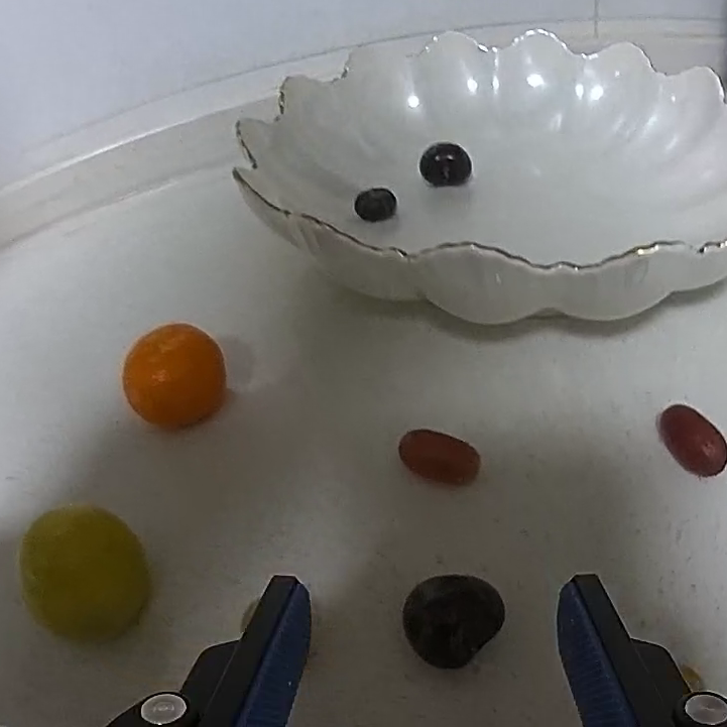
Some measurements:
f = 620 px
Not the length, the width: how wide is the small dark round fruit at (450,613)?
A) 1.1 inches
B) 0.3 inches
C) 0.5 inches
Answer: A
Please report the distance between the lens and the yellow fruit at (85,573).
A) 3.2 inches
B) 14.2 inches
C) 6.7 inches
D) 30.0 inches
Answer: C
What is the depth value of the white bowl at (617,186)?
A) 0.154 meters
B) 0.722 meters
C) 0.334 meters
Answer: C
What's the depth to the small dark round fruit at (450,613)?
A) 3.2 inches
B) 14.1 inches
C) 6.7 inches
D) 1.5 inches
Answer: C
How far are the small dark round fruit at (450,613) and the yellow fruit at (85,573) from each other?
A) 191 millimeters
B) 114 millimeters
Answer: B
